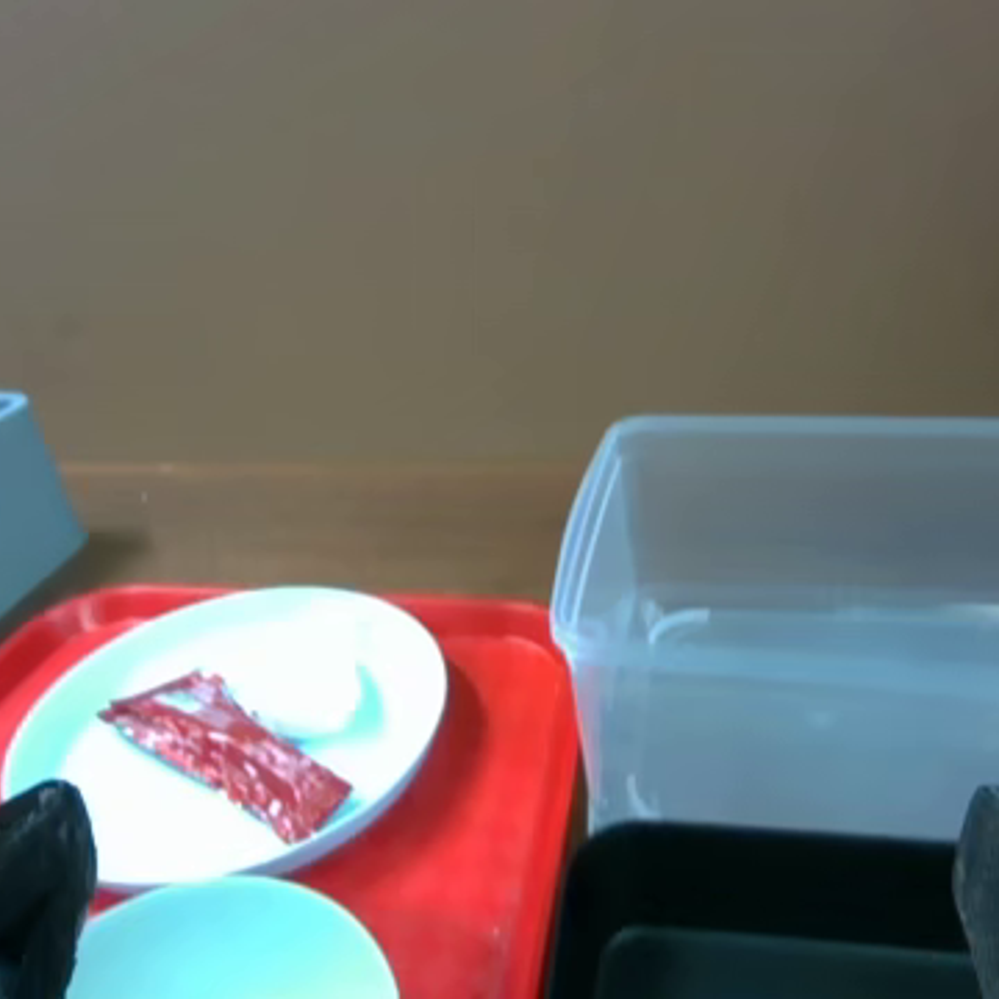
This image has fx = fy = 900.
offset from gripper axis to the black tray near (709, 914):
Right 6.0 cm, down 17.6 cm
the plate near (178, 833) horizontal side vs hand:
Left
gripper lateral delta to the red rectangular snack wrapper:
Left 14.9 cm
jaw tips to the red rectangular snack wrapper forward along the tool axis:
24.2 cm
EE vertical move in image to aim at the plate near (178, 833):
Down
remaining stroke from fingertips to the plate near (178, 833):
18.8 cm
